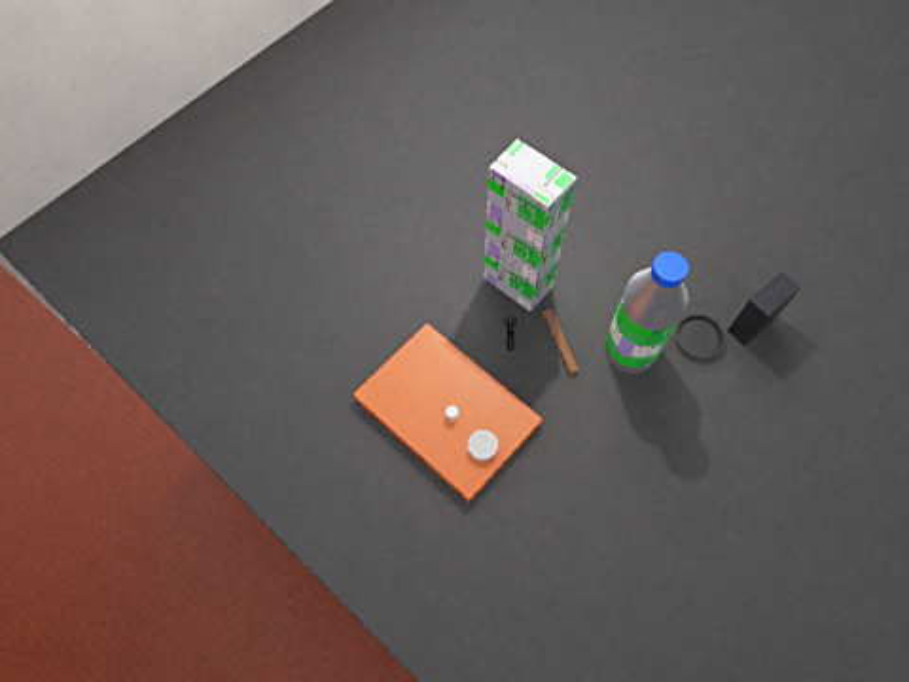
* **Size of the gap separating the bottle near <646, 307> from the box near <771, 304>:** 3.2 inches
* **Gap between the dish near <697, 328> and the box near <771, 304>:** 0.3 inches
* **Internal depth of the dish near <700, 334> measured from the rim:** 0.3 inches
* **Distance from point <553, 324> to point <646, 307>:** 5.9 inches
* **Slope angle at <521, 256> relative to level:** 90°
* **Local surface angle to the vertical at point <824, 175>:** 90°
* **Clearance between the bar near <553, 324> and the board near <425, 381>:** 2.5 inches
